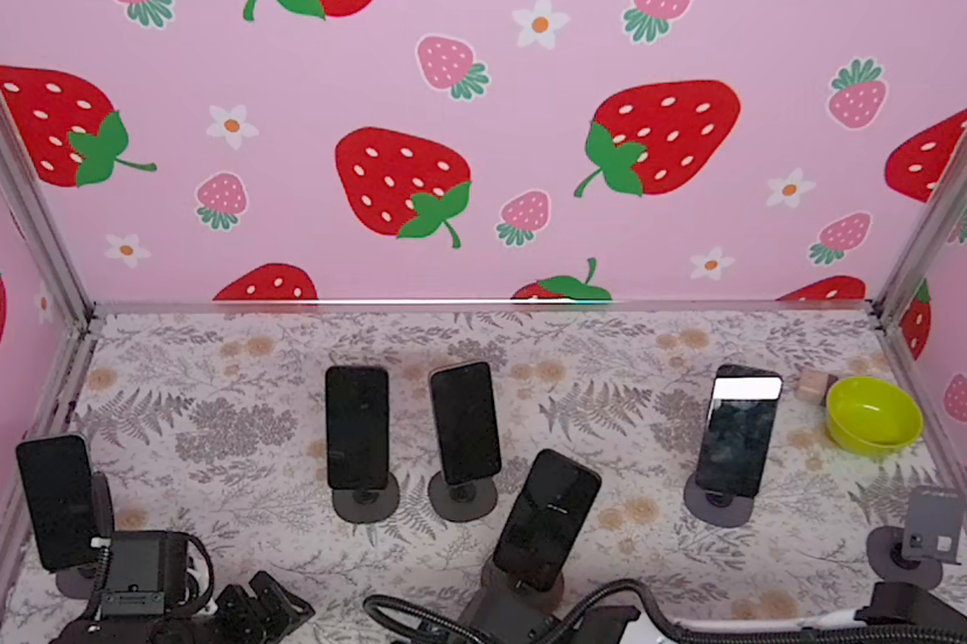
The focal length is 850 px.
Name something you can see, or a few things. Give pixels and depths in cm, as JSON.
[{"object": "black phone on wooden stand", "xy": [537, 534], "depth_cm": 102.2}, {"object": "black phone", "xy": [742, 408], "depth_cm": 95.8}, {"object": "black phone", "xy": [359, 408], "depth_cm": 95.5}, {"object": "lime green plastic bowl", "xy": [870, 415], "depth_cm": 110.4}, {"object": "grey stand", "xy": [721, 510], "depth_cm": 102.2}, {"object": "small pink white block", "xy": [812, 383], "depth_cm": 112.0}]
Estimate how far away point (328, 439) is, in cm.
95.7
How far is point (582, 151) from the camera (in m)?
1.078
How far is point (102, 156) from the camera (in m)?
1.076
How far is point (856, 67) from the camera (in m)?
0.997
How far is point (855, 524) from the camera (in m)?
1.012
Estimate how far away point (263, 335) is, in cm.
121.2
